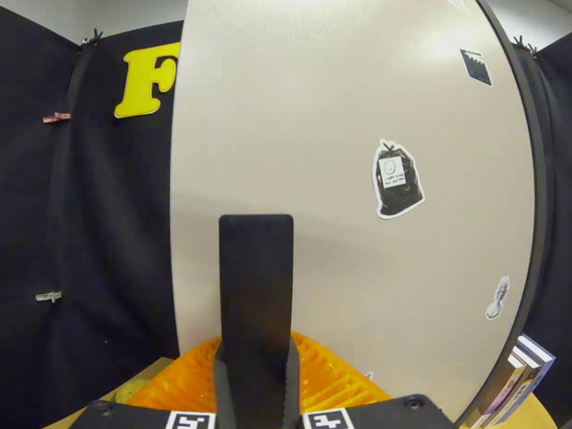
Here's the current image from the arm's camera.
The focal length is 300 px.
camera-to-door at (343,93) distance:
14.3 centimetres.
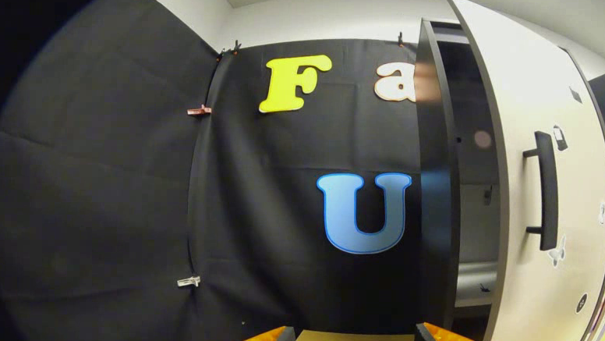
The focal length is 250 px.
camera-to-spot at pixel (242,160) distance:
93.1 centimetres.
